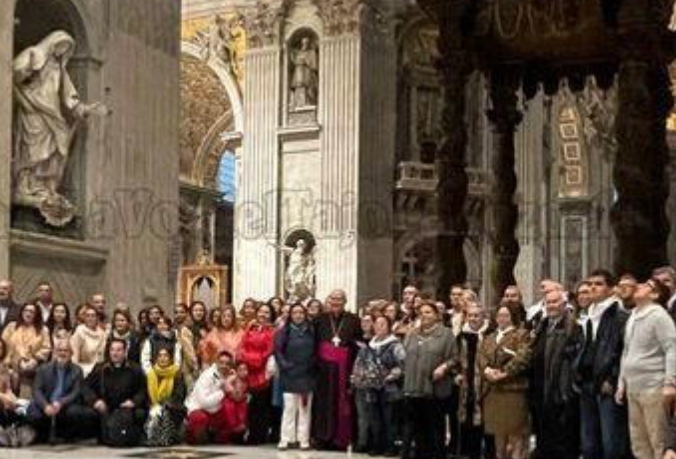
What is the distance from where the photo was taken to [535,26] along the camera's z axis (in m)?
11.8

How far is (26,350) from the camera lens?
9.33m

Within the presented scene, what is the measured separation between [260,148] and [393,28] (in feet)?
13.2

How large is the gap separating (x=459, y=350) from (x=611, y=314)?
1.63 meters

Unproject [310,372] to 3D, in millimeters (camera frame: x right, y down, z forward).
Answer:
(-248, 1267, 9222)

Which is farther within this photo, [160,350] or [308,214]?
[308,214]

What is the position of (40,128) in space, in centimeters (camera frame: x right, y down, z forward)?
(-353, -119, 1252)

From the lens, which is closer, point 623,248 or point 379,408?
point 379,408

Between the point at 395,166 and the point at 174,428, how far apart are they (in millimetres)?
14922

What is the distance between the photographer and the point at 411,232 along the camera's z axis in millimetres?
23373

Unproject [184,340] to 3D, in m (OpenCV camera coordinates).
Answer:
(-1.47, 1.06, 9.96)

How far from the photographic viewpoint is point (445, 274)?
39.5ft

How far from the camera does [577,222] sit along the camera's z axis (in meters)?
32.4

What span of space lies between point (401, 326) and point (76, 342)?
9.72ft

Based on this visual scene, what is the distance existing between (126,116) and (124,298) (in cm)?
237

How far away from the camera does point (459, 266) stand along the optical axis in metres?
12.0

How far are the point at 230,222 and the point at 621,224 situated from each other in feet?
71.7

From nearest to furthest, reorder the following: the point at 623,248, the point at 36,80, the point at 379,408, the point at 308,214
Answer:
the point at 379,408 < the point at 623,248 < the point at 36,80 < the point at 308,214

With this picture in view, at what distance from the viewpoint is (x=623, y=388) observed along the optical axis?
21.8 feet

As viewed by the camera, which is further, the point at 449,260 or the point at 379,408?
the point at 449,260

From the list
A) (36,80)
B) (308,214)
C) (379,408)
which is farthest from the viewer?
(308,214)

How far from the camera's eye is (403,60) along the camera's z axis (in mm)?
24261

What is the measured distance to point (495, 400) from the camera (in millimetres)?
7794
